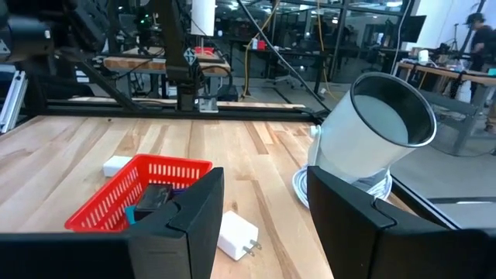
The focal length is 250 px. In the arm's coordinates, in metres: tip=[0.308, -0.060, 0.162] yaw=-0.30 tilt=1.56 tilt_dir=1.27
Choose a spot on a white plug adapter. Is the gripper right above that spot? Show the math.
White plug adapter: at (238, 235)
Where the gripper would land: below the picture
Offset right in the picture: about -0.012 m
Offset up in the picture: about 0.129 m
Picture right, in the arm's axes = (cos(yaw), sin(yaw)) = (cos(-0.30), sin(-0.30)) = (0.955, -0.296)
Picture up, in the arm's axes = (-sin(yaw), cos(yaw)) = (0.296, 0.955)
Move = offset right * picture right + offset up * picture up = -0.012 * (0.955, -0.296) + 0.129 * (0.296, 0.955) = (0.027, 0.127) m
Target = tip + move = (0.308, -0.060) + (0.027, 0.127) = (0.335, 0.067) m
Distance to move = sqrt(0.027^2 + 0.127^2) = 0.130 m
Lined up (within 0.02 m)? 0.130 >= 0.02, so no
